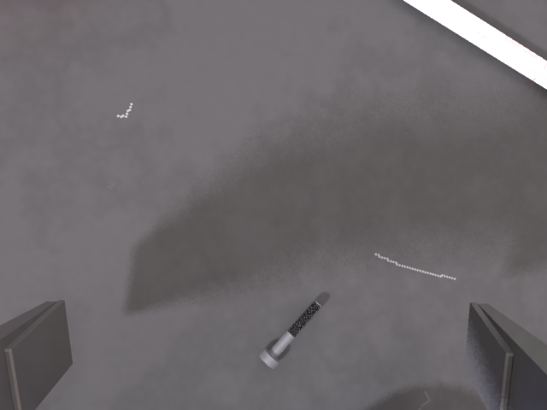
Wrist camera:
How far does the camera sit from the spot at pixel (512,148) (inches)? No need to be exact. Return JSON.
=> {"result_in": 6}
Distance from camera to the bolt near (287,337): does it exceed 7.6 inches? Return JSON.
=> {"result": false}
Compute the depth of the pencil near (536,68) in camera coordinates. Give it in inches. No need to be exact. Return JSON.
=> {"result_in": 6}
Distance from the pencil near (536,68) to the spot at pixel (120,405) (inches)? No need to be exact. Return JSON.
=> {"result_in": 6}
Give me the range from the camera to the spot at pixel (305,219). Give it in inches. No need to be exact. Return JSON.
=> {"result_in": 6}
Give me the depth of the spot at pixel (81,278). Give it in inches. No need to be exact. Return JSON.
=> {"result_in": 5}
